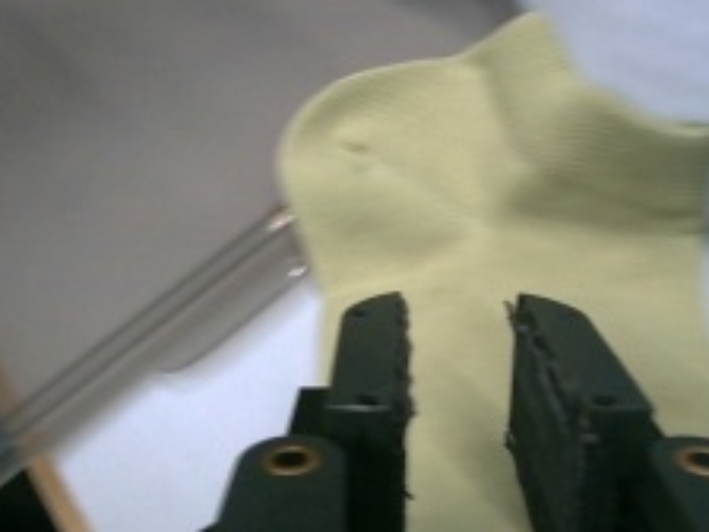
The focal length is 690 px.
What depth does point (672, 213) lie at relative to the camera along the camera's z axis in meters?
0.139

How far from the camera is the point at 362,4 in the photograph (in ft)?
0.710

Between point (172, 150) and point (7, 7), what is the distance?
0.123m

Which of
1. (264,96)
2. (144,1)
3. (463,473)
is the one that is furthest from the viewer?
(144,1)

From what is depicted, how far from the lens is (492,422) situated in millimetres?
125

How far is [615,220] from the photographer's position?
141 millimetres

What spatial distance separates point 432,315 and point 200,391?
0.051 metres

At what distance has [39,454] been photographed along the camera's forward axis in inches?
5.79

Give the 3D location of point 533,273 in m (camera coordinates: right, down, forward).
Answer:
(0.038, 0.002, 0.143)

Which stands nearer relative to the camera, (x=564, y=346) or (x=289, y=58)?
(x=564, y=346)

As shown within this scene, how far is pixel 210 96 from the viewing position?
0.679 ft

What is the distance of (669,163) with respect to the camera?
133mm

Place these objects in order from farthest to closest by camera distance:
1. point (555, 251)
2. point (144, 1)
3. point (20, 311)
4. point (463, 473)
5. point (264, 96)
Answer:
point (144, 1) > point (264, 96) > point (20, 311) > point (555, 251) > point (463, 473)

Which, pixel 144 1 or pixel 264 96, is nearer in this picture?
pixel 264 96

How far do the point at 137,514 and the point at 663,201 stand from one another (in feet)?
0.400

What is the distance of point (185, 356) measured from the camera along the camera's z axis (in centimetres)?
15.3

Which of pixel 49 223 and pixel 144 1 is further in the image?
pixel 144 1

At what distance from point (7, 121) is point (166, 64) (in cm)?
5.2

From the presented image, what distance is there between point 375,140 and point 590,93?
4.9 cm

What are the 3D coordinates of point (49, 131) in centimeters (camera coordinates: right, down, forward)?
(-9.1, -4.0, 21.5)

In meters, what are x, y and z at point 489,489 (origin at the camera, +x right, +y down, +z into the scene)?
(0.024, 0.039, 0.118)

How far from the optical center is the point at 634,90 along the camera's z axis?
0.170 metres
